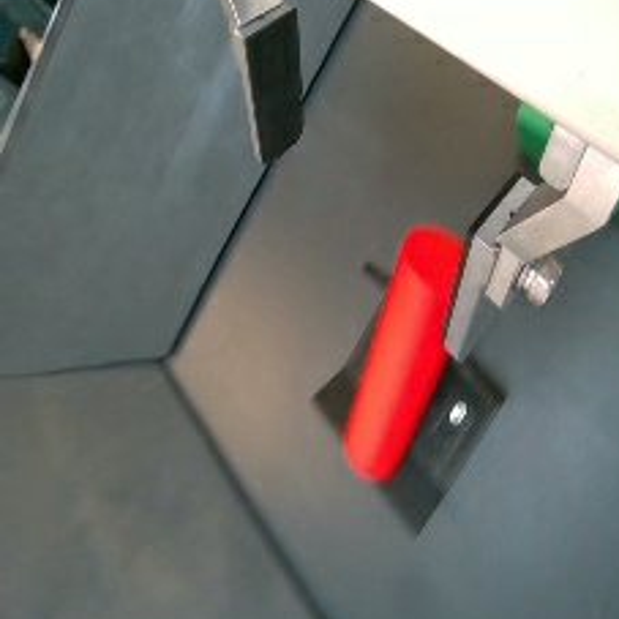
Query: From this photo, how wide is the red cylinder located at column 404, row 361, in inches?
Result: The red cylinder located at column 404, row 361 has a width of 1.9 inches.
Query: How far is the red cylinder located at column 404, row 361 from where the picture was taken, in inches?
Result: The z-distance from the camera to the red cylinder located at column 404, row 361 is 10.5 inches.
